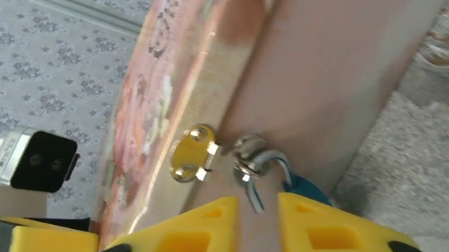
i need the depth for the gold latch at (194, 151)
10.4 cm, roughly.
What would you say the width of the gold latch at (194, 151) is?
I'd put it at 1.4 cm.
